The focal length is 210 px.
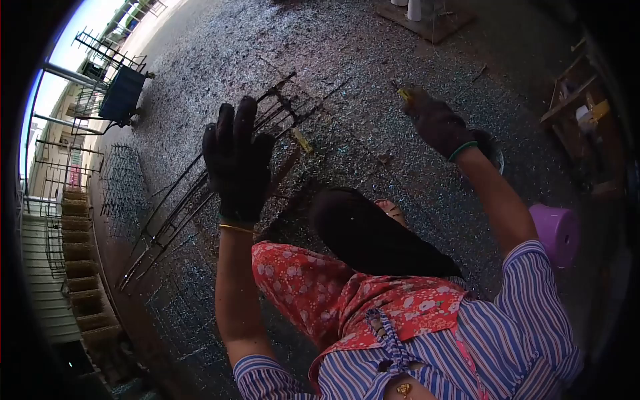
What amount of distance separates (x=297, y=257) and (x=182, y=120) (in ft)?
4.474

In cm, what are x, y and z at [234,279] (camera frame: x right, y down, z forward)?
(-13.0, 11.2, 25.5)

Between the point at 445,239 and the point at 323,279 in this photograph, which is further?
the point at 445,239

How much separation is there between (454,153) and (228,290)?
382mm

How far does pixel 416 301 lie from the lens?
0.226 metres

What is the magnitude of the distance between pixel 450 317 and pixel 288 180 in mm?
786

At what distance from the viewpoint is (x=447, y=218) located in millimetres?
697

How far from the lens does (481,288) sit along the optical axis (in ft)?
2.095

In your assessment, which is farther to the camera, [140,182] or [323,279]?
[140,182]

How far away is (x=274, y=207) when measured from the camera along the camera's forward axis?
85.4 cm

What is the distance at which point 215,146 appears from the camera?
236mm

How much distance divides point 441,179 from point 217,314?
2.678 ft

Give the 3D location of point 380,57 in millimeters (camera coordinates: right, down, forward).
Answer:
(265, -700, 796)

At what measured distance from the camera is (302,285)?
1.355ft

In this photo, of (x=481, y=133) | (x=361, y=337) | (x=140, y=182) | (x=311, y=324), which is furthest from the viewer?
(x=140, y=182)

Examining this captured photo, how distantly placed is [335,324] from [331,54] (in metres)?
1.120

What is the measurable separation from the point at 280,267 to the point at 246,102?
13.41 inches

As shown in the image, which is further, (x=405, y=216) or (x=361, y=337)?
(x=405, y=216)

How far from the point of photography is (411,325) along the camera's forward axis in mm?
194

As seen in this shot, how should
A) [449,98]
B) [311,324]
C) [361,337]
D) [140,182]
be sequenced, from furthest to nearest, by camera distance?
[140,182] → [449,98] → [311,324] → [361,337]

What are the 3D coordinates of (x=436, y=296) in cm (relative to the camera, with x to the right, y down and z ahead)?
(13.7, 12.0, 20.8)

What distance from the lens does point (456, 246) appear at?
68.1 cm

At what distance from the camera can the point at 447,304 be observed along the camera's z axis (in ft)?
0.611
